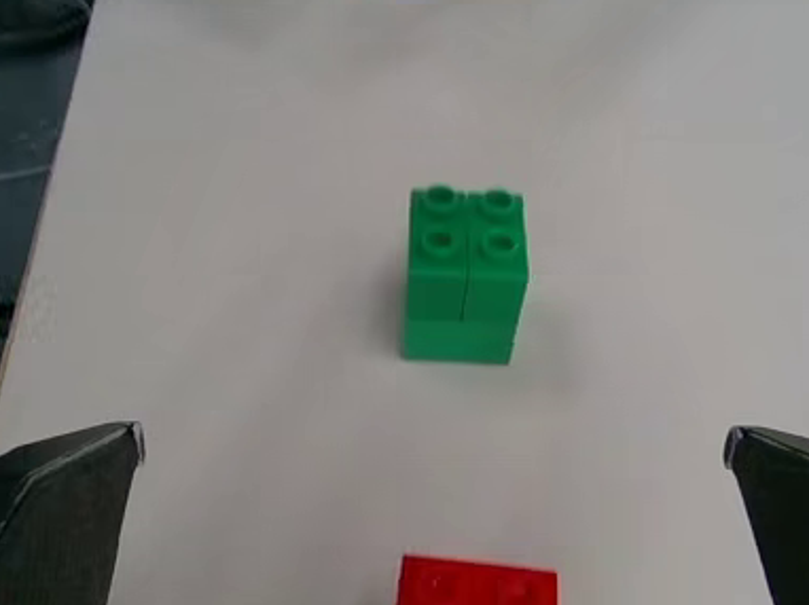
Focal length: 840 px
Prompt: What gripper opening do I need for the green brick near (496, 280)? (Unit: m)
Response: 0.014 m

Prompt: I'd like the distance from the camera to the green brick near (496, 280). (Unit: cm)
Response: 20.3 cm

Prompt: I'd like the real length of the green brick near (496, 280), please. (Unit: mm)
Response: 34 mm

